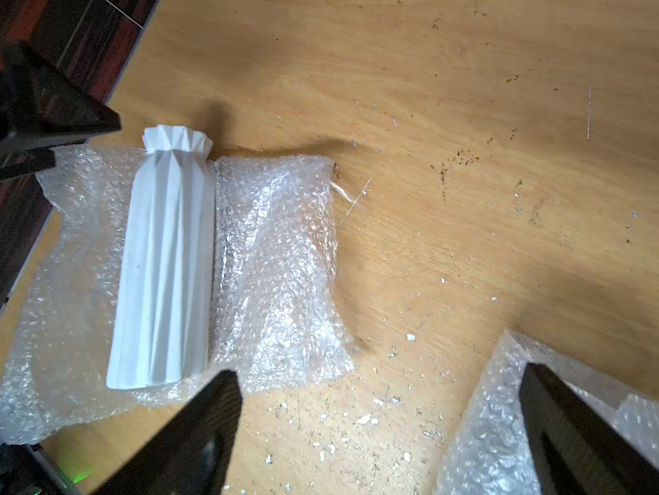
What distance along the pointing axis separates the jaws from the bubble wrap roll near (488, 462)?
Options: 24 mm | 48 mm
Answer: 48 mm
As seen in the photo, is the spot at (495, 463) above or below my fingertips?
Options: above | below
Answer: below
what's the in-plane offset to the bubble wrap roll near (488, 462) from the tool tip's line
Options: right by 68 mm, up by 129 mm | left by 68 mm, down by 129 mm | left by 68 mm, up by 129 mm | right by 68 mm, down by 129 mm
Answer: right by 68 mm, down by 129 mm
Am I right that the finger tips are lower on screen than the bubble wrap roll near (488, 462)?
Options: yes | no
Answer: no
